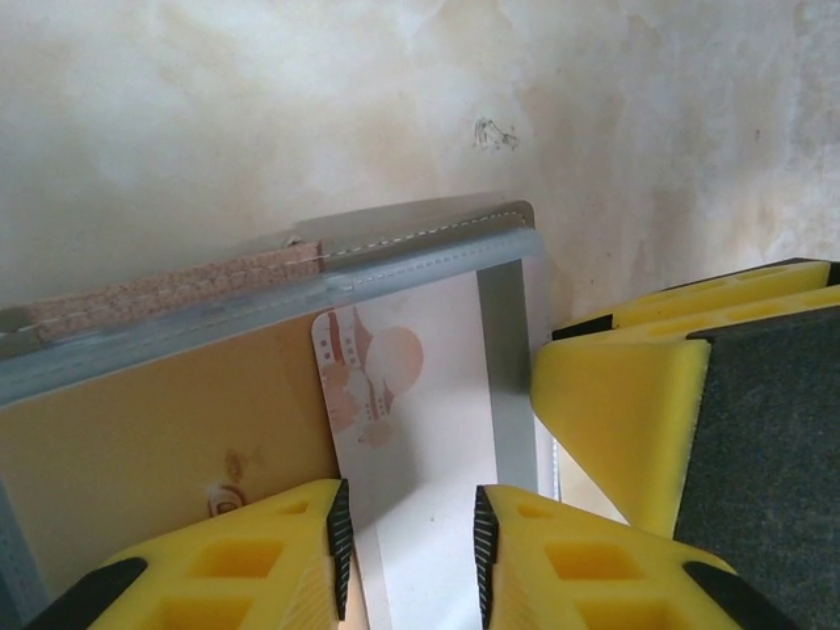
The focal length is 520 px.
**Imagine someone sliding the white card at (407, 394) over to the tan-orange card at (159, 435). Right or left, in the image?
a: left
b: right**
a: left

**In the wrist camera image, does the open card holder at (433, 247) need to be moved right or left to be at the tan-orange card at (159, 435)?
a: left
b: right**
a: left

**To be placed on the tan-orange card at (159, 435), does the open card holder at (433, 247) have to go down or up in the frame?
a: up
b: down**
b: down

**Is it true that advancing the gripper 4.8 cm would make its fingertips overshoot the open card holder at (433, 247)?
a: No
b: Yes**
b: Yes

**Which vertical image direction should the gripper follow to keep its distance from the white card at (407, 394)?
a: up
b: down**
b: down

